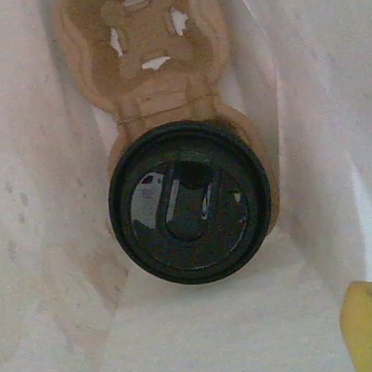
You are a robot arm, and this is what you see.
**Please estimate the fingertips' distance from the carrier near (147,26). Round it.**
Approximately 22 cm

